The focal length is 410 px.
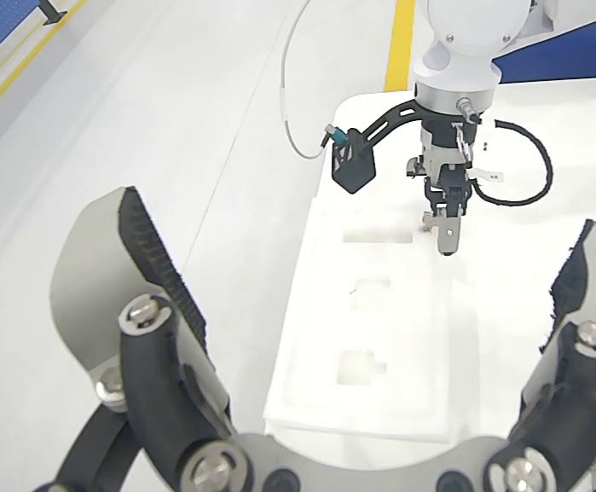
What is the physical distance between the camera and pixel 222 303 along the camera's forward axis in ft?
4.431

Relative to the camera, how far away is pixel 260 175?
1585 millimetres

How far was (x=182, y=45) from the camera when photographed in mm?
2283

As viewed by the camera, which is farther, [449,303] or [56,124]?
[56,124]

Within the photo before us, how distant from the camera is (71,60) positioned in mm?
2569

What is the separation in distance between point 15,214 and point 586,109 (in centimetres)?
214.9

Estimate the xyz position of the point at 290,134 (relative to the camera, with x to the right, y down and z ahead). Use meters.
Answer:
(-0.033, -0.441, 1.614)

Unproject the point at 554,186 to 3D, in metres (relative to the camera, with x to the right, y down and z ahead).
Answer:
(0.370, -0.083, 0.532)

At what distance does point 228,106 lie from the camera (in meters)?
1.871

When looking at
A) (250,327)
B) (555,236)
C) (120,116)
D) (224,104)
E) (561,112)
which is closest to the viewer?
(555,236)

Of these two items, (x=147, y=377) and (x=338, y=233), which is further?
(x=338, y=233)

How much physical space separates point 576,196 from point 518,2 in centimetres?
36.1

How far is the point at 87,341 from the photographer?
0.316 ft

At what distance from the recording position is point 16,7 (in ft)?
9.130

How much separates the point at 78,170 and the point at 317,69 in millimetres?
1158

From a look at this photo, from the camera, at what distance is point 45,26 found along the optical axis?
2.994 metres

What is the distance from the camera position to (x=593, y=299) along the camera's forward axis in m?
0.084

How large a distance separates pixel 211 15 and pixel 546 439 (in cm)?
274.5

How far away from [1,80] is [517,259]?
3275 millimetres

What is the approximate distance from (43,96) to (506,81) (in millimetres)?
2563

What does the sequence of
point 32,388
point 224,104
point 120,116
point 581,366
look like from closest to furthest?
point 581,366, point 32,388, point 224,104, point 120,116

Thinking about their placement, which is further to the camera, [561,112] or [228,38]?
[228,38]

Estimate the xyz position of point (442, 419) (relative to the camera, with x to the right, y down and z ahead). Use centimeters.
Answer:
(14.4, 17.6, 40.6)
